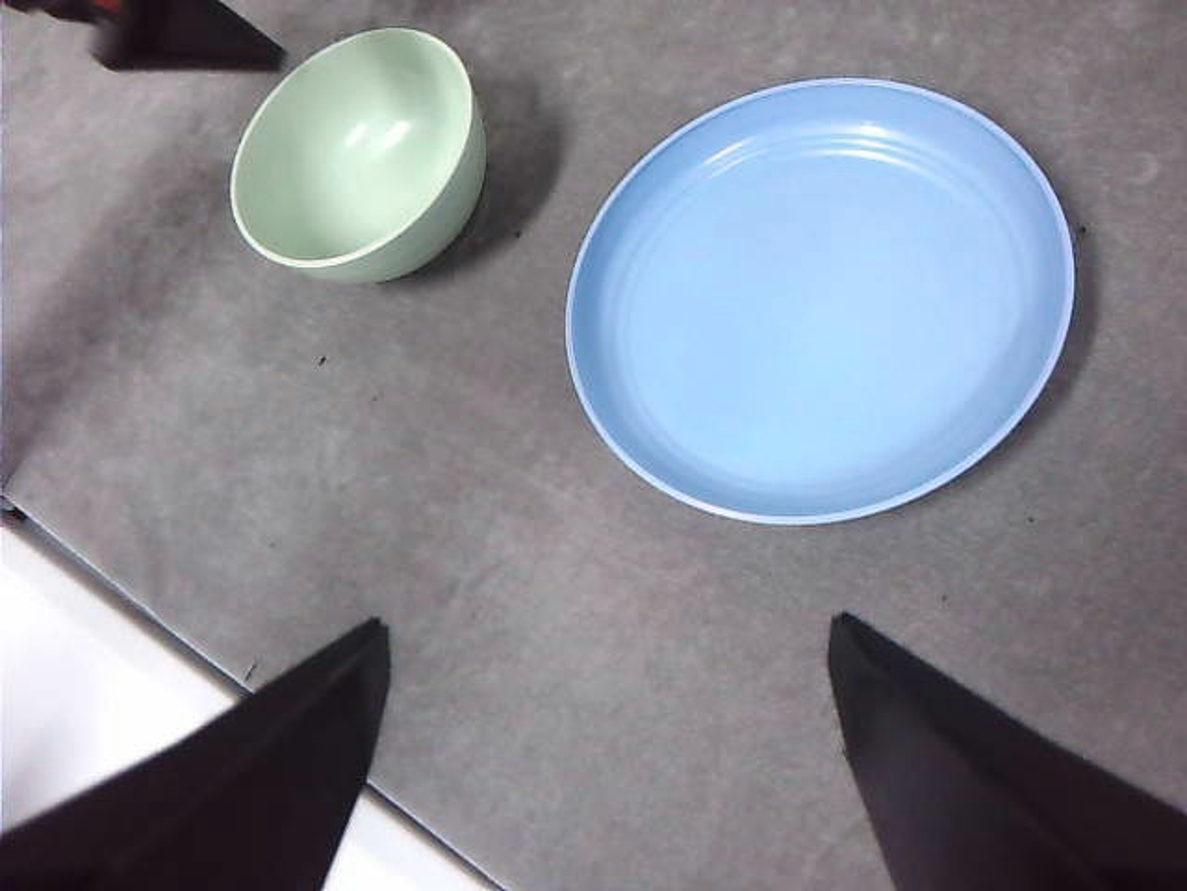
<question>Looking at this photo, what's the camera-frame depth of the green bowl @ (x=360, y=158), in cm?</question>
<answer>It's 46.1 cm away.</answer>
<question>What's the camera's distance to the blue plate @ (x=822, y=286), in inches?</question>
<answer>About 14.2 in from the camera.</answer>
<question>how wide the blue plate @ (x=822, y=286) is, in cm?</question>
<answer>I'd say 19.6 cm.</answer>
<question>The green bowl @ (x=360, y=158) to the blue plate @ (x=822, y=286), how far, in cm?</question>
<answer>Approximately 26.5 cm.</answer>
